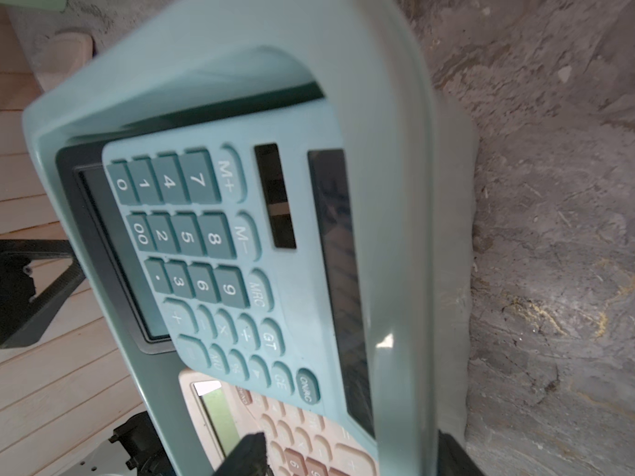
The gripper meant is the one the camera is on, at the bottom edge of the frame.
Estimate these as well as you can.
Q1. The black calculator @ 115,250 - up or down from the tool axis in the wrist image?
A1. up

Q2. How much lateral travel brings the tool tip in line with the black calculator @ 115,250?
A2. left: 0.124 m

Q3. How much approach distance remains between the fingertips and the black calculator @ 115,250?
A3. 0.087 m

